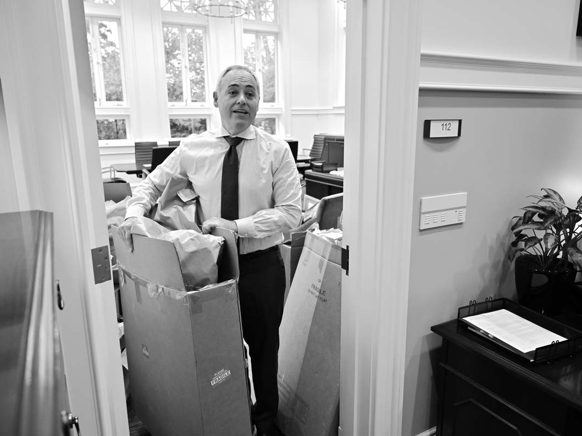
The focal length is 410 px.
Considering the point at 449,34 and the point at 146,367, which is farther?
the point at 146,367

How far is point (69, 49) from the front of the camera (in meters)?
0.91

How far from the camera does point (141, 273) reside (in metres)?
1.54

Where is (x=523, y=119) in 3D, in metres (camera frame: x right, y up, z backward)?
(0.85, 0.36, -1.51)

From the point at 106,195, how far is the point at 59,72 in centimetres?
162

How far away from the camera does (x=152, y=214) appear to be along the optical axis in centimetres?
173

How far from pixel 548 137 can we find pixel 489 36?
1.67 ft

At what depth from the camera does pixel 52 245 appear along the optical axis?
69 cm

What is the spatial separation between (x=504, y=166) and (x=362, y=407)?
101 cm

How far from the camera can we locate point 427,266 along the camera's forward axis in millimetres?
1423

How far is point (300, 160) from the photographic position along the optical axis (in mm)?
6265

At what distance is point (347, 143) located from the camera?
130 centimetres

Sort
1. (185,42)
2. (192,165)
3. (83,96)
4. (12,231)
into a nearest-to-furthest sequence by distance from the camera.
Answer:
1. (12,231)
2. (83,96)
3. (192,165)
4. (185,42)

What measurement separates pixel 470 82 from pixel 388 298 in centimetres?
75

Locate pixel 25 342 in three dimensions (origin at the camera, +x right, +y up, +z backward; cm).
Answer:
(-24, -11, -37)

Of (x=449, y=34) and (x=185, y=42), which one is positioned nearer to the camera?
(x=449, y=34)

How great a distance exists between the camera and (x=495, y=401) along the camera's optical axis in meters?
1.33

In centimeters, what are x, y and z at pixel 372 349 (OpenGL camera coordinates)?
(27, -43, -135)

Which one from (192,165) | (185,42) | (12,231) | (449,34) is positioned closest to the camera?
(12,231)

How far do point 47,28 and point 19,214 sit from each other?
1.29 feet

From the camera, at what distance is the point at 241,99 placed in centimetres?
179

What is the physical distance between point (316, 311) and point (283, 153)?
709mm
